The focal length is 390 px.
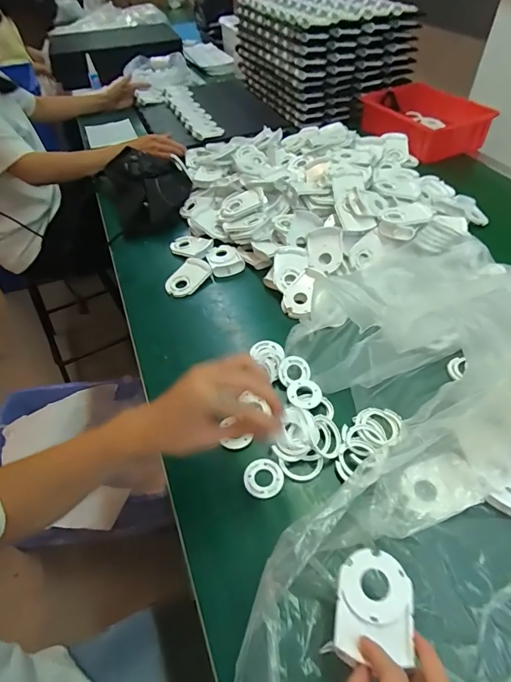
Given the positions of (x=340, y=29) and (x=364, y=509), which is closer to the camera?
(x=364, y=509)

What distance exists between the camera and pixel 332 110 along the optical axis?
45.11 inches

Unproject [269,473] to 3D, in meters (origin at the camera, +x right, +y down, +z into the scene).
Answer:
(0.016, 0.151, 0.448)

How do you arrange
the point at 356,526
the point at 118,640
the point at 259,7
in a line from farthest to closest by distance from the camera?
the point at 259,7
the point at 118,640
the point at 356,526

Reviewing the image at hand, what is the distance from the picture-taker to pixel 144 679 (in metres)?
0.460

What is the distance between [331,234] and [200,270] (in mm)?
234

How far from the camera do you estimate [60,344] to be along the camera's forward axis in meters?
1.830

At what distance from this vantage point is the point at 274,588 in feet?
1.165

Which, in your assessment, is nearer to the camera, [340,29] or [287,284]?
[287,284]

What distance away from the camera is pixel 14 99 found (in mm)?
1071

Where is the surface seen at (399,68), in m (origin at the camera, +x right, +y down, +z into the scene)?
(0.417, -0.790, 1.132)

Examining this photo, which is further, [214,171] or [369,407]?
[214,171]

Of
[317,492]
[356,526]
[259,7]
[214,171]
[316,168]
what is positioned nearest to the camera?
[356,526]

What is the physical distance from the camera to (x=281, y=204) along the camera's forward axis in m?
0.751

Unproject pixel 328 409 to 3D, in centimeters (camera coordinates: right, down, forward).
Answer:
(9.3, 8.8, 50.0)

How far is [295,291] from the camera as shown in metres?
0.633

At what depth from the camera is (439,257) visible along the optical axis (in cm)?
60.8

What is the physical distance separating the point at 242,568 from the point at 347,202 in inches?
23.26

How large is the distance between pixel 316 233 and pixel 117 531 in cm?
98.9

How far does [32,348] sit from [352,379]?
179.6cm

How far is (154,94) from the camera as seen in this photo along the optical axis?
4.211 feet

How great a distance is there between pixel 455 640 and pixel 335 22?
4.029ft

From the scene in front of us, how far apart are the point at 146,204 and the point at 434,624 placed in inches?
32.07
